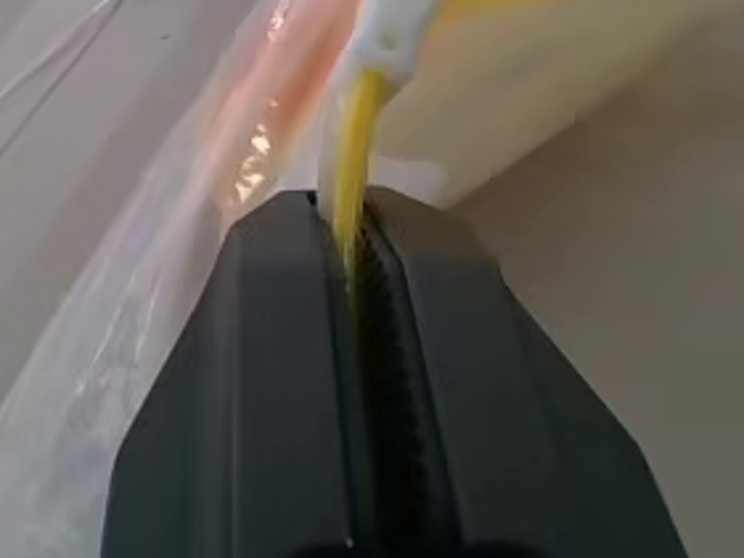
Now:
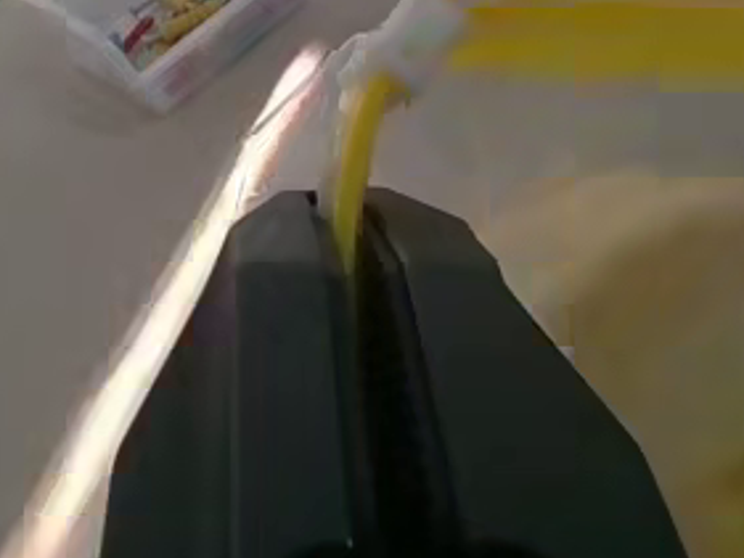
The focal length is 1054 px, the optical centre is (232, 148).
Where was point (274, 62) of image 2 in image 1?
out of view
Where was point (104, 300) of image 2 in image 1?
out of view
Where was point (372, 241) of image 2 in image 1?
on the gripper
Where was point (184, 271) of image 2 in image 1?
out of view
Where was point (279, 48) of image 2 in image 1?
out of view
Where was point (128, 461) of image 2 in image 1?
on the gripper
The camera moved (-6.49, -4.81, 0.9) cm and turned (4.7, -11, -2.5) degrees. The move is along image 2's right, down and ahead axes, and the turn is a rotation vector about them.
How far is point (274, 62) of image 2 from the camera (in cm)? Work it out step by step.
In image 1: out of view, so can't triangulate
Estimated depth ≈ 44.4 cm
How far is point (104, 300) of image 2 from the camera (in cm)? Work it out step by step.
In image 1: out of view, so can't triangulate
Estimated depth ≈ 37.4 cm
